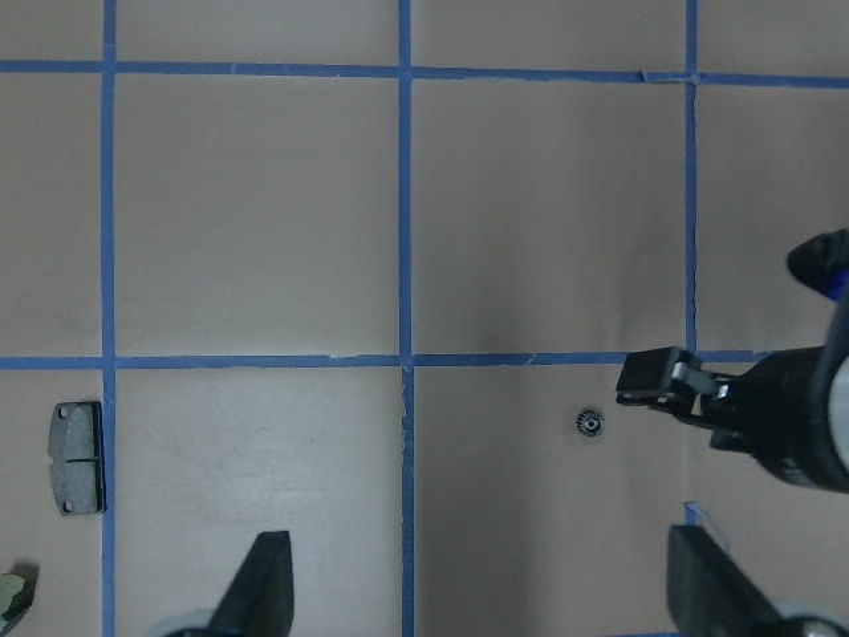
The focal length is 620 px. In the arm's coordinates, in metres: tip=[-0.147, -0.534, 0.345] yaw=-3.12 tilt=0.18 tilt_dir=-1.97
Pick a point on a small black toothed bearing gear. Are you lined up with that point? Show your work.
Small black toothed bearing gear: pixel (590, 418)
Going straight down, the gripper lands at: (416, 413)
Offset right in the image ≈ 0.146 m
Offset up in the image ≈ -0.008 m
Image right, in the arm's axes = (cos(yaw), sin(yaw)) = (cos(-3.12), sin(-3.12)) = (-1.000, -0.022)
Image up, in the arm's axes = (-sin(yaw), cos(yaw)) = (0.022, -1.000)
Move = offset right * image right + offset up * image up = 0.146 * (-1.000, -0.022) + (-0.008) * (0.022, -1.000) = (-0.146, 0.005) m
Target = tip + move = (-0.147, -0.534) + (-0.146, 0.005) = (-0.293, -0.529) m
Length of the move = sqrt((-0.146)^2 + 0.005^2) = 0.146 m
Lined up (within 0.02 m)? 0.146 >= 0.02, so no
